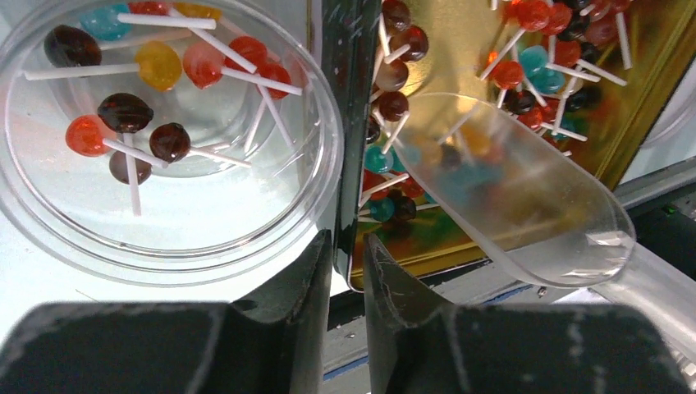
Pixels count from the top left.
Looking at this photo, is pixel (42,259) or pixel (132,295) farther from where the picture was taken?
pixel (132,295)
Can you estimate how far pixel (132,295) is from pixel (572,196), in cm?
22.1 centimeters
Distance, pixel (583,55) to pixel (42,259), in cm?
27.9 centimeters
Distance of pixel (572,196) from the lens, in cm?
16.2 centimeters
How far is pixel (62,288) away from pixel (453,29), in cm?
21.9 centimeters
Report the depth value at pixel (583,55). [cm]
18.4 centimeters
